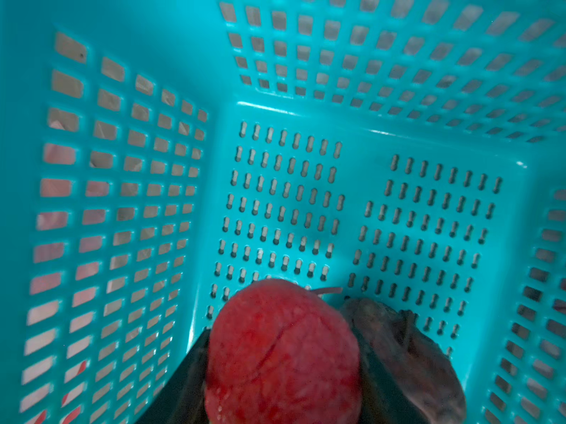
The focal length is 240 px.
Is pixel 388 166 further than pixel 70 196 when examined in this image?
Yes

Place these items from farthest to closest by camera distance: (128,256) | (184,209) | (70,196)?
(184,209) → (128,256) → (70,196)

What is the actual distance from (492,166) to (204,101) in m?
0.180

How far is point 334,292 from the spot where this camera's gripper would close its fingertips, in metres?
0.073

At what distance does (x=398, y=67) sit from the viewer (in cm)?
10.8

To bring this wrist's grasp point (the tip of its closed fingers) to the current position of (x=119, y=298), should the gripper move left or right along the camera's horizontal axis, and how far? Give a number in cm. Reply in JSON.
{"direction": "left", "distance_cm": 8.4}

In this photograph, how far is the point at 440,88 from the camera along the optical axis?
110 mm

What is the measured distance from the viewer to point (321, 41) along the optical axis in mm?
100

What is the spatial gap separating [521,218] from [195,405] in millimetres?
193

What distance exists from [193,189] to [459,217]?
0.170 metres

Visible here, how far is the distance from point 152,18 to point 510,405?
257 mm

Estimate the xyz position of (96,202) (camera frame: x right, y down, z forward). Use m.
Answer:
(-0.078, -0.004, 0.099)

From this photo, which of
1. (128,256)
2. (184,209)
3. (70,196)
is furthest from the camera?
(184,209)

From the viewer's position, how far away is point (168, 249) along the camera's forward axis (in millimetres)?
145

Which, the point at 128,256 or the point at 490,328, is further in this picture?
the point at 490,328

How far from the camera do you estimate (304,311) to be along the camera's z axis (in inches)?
2.98

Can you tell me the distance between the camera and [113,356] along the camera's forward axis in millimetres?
126

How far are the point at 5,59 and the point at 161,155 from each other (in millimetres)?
61

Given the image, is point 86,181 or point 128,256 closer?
point 86,181

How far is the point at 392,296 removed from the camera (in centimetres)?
16.1

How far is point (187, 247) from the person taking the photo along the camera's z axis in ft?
0.519

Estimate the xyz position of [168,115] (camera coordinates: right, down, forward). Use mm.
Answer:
(-60, -47, 123)

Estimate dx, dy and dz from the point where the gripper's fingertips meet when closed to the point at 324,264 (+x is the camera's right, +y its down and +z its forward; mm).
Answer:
(27, -16, 66)

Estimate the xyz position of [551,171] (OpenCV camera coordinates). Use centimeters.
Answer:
(14.7, -2.1, 13.0)

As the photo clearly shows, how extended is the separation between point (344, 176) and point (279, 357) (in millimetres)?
113

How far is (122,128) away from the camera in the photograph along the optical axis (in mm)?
102

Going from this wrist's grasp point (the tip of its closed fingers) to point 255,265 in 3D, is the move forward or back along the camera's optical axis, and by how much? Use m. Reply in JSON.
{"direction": "forward", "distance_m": 0.070}
